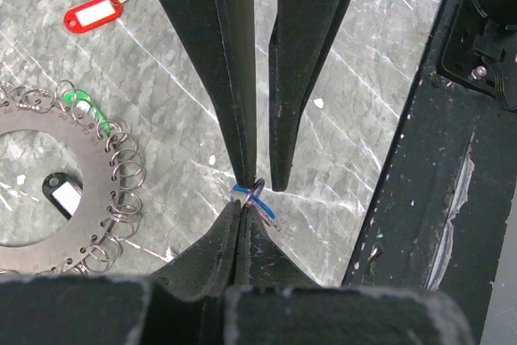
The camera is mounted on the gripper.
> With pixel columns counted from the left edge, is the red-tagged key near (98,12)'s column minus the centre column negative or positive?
negative
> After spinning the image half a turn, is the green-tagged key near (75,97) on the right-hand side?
yes
